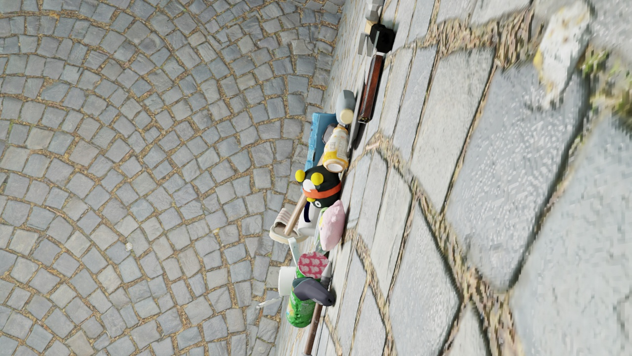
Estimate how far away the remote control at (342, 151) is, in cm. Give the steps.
Opposite edges: (343, 128), (343, 169)
Actual span across the line of sight: about 11.0 cm
Span in pixels = 169 - 128 = 41 px
Focal length: about 450 px
Depth = focal length * actual span / span in pixels = 450 * 11.0 / 41 = 120.7 cm
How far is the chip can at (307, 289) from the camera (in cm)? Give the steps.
Opposite edges: (316, 251), (300, 328)
Actual span across the line of sight: about 18.2 cm
Span in pixels = sqrt((316 - 300)^2 + (328 - 251)^2) = 79 px
Depth = focal length * actual span / span in pixels = 450 * 18.2 / 79 = 103.7 cm
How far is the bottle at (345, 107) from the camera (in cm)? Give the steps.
Opposite edges: (348, 90), (342, 124)
Actual span across the line of sight: about 9.1 cm
Span in pixels = sqrt((348 - 342)^2 + (124 - 90)^2) = 35 px
Depth = focal length * actual span / span in pixels = 450 * 9.1 / 35 = 117.0 cm
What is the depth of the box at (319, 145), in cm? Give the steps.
Opposite edges: (322, 112), (313, 166)
Actual span across the line of sight: about 15.6 cm
Span in pixels = sqrt((322 - 313)^2 + (166 - 112)^2) = 55 px
Depth = focal length * actual span / span in pixels = 450 * 15.6 / 55 = 127.6 cm
